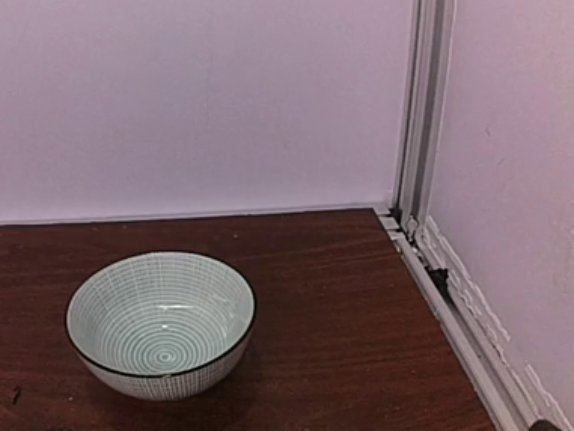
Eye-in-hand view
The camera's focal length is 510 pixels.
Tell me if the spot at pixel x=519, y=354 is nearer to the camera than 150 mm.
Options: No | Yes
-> No
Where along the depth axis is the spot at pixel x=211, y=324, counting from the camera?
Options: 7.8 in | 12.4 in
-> 12.4 in
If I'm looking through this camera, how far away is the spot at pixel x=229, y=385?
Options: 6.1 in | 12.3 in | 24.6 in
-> 12.3 in
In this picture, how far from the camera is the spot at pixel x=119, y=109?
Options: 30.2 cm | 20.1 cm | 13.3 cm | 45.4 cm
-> 45.4 cm
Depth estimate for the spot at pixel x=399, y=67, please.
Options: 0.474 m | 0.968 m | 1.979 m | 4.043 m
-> 0.474 m
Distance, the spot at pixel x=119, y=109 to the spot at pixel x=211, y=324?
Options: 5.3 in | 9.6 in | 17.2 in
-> 9.6 in
